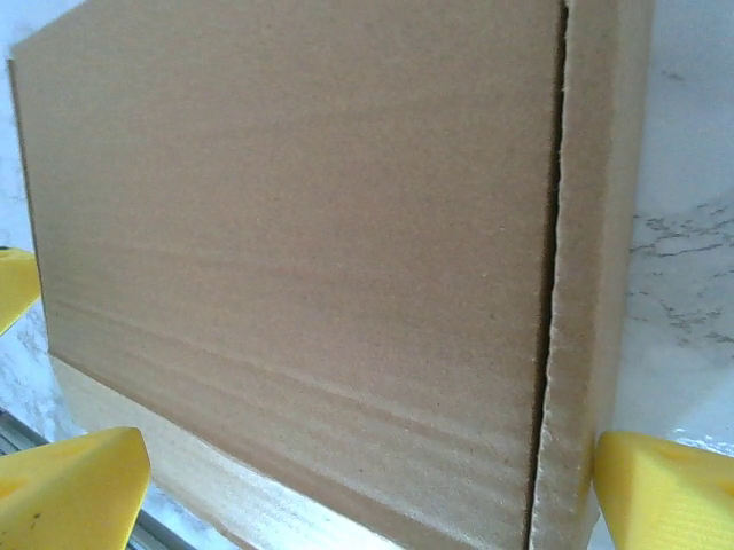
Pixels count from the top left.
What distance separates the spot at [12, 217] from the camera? Approximately 0.427 m.
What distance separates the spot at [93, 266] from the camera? Approximately 0.218 m.
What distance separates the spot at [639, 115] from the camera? Approximately 0.107 m.
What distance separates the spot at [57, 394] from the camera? Approximately 0.432 m.
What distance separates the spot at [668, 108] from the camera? Approximately 0.109 m.
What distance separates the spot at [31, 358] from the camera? Approximately 0.465 m.
